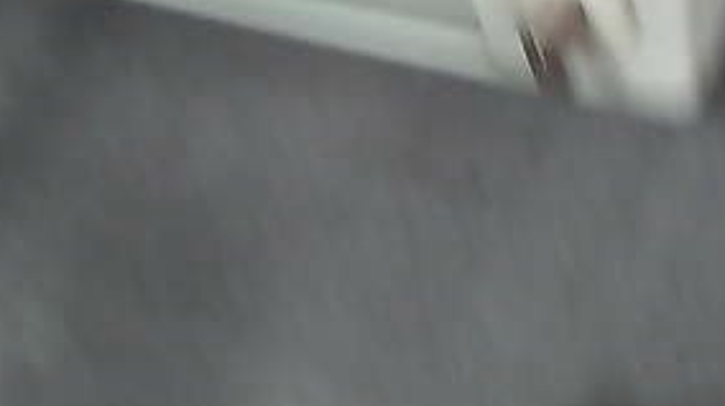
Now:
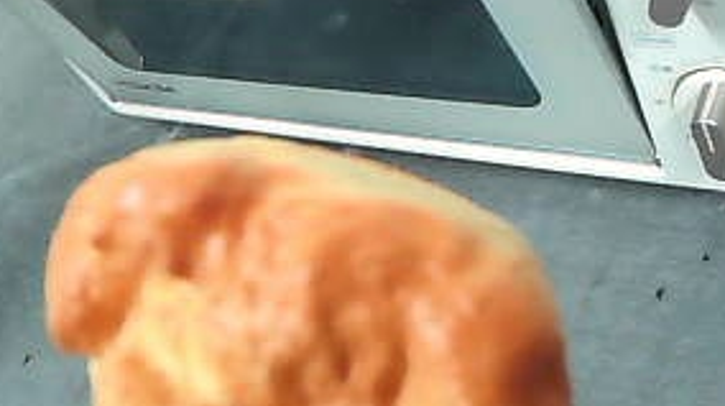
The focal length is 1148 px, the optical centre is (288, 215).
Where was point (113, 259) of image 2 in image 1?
moved
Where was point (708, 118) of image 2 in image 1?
[545, 27]
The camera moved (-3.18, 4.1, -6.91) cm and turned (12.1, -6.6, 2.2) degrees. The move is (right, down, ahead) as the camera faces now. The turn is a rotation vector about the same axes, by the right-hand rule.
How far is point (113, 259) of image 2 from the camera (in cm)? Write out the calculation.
In image 1: it moved, so can't triangulate
Depth by eye ≈ 9.4 cm
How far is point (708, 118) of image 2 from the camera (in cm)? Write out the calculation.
In image 1: (545, 27)
Lens distortion: small
Corrected for the turn = (545, 27) rotated by (-12.1, 6.6, -2.2) degrees = (681, 257)
Disparity in y = 257 - 118 = 139 px
Pixels from centre = 257 - 215 = 42 px
Depth = (focal length · move down - pixels from centre · move ahead) / disparity = (1148 · 4.1 - 42 · (-6.91)) / 139 = (4706.8 - (-290.22)) / 139 = 4997.02 / 139 = 35.9 cm
